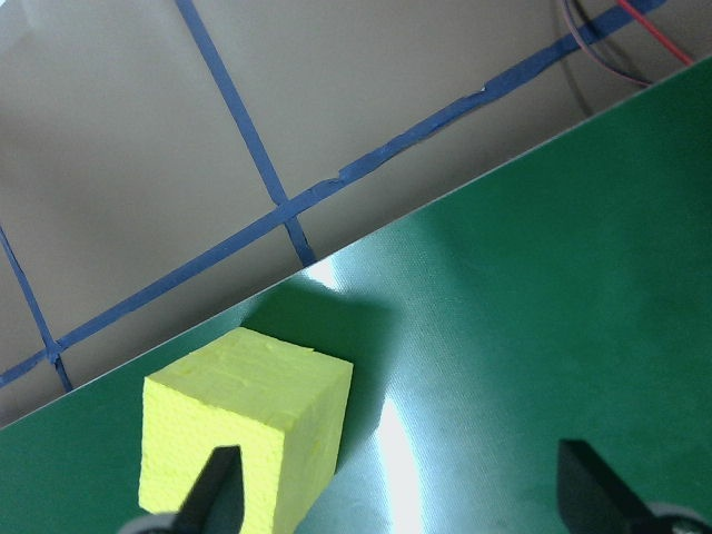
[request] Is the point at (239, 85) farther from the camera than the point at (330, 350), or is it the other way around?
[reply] the point at (239, 85)
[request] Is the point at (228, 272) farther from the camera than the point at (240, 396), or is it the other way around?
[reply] the point at (228, 272)
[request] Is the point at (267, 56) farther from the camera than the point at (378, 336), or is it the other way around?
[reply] the point at (267, 56)
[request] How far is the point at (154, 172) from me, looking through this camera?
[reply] 13.5 inches
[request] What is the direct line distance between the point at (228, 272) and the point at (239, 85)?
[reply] 4.5 inches
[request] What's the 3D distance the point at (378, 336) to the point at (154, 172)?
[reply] 8.2 inches
